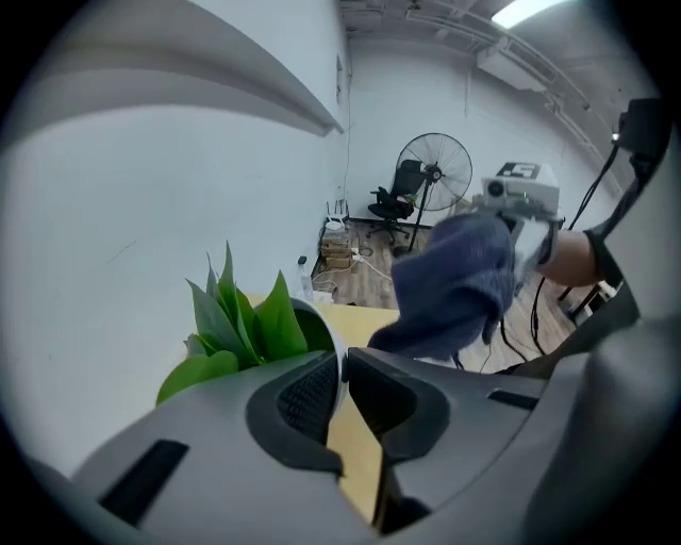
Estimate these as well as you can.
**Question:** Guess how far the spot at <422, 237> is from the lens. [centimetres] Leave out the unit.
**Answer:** 232.4

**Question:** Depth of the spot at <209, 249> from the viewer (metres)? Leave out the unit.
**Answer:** 0.401

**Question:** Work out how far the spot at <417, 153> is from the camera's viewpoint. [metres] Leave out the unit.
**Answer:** 1.259

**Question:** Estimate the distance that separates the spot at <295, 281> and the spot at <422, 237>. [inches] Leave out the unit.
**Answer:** 82.4

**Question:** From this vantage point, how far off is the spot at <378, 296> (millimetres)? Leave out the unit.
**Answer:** 1444

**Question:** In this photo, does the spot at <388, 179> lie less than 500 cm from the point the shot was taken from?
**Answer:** Yes

